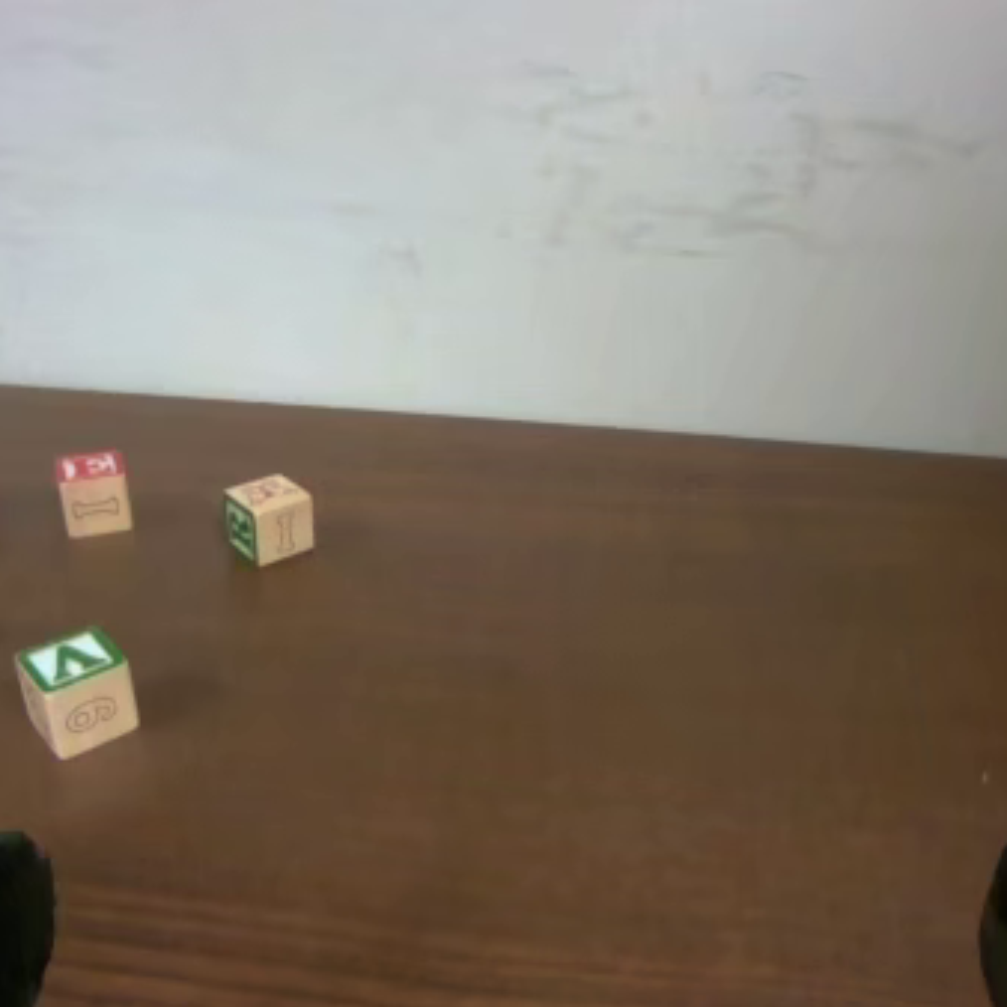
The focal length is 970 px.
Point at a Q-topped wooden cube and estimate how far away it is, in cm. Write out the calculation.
Location: (266, 504)
Endpoints: (268, 478), (268, 564)
Size in the image = 564 - 478 = 86 px
True size ≈ 4.1 cm
Distance from the camera = focal length × true size / size in the image = 970 × 4.1 / 86 = 46.2 cm
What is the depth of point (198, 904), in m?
0.29
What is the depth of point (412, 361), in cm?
61.1
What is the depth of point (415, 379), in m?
0.62
